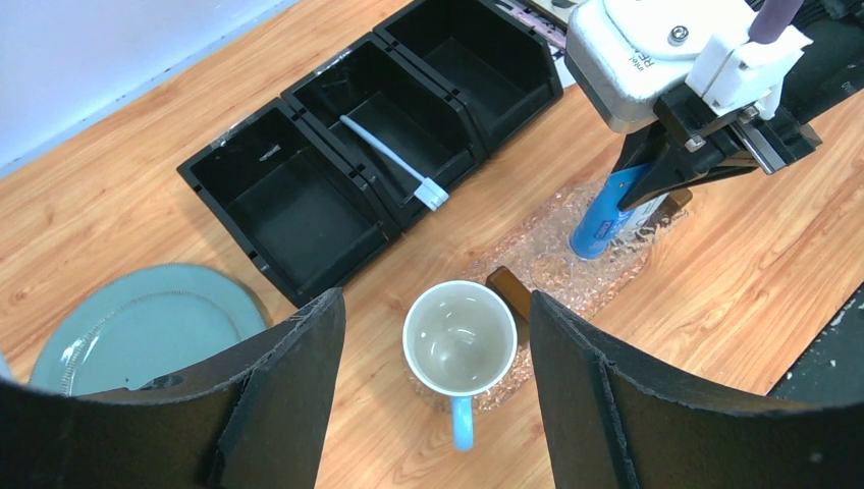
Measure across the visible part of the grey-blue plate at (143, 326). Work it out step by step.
Real size ≈ 20.1 cm
Edge pixels: (31, 375), (240, 284)
Size in pixels = √((240 - 31)² + (375 - 284)²) = 228 px
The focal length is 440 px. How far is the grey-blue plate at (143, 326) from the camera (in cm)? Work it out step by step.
Distance from the camera = focal length × real size / size in pixels = 440 × 20.1 / 228 = 38.8 cm
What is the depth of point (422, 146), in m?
0.501
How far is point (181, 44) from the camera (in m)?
0.559
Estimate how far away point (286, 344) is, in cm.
9.5
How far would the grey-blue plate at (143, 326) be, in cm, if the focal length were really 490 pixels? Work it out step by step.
Distance from the camera = focal length × real size / size in pixels = 490 × 20.1 / 228 = 43.2 cm
